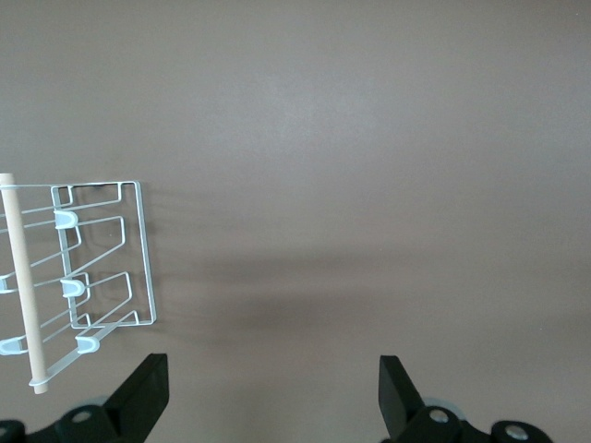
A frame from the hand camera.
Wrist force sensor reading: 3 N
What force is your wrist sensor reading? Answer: My wrist force sensor reads 3 N.
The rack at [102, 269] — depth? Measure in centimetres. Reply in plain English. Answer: Depth: 56.5 cm.
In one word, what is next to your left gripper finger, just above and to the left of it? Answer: Rack
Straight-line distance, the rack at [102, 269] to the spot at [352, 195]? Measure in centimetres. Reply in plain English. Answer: Estimated: 40.9 cm.
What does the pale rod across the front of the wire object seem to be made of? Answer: Light-coloured wood
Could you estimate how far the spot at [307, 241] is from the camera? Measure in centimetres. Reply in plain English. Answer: Roughly 55.5 cm from the viewpoint.
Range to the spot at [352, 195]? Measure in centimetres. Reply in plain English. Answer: 54.4 cm, roughly.
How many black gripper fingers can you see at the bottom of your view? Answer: There are two black gripper fingers.
